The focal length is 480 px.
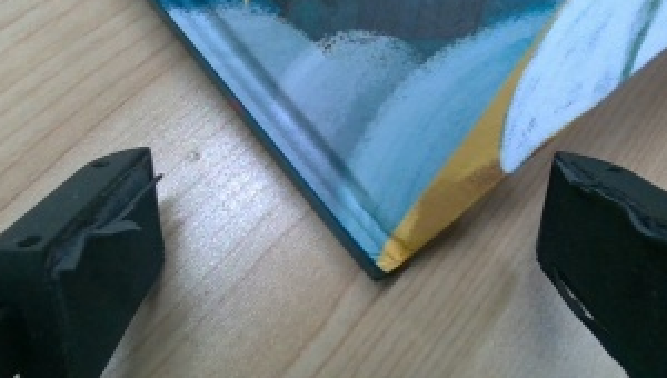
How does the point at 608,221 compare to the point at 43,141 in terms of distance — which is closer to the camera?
the point at 608,221

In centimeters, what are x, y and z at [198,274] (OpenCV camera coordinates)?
(-2.8, 1.8, 10.1)

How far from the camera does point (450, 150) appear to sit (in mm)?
110

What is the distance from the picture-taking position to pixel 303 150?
0.365 ft

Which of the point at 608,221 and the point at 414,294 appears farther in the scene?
the point at 414,294

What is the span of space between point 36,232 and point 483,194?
84 mm

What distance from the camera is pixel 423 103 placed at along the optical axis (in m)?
0.114

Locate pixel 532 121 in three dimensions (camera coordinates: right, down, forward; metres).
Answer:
(0.043, -0.015, 0.105)

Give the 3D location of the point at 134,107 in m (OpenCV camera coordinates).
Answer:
(-0.047, -0.019, 0.113)

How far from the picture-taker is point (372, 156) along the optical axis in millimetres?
111

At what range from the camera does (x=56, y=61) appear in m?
0.115

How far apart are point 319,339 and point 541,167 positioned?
0.068m

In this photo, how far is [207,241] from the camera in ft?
0.340

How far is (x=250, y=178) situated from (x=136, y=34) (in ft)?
0.161

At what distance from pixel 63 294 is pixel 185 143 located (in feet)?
0.183

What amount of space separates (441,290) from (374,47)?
0.059m

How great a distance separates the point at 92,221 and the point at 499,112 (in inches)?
3.38

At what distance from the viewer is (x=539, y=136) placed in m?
0.104

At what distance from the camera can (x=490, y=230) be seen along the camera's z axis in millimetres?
112

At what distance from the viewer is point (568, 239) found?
0.277 feet

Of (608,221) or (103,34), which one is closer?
(608,221)
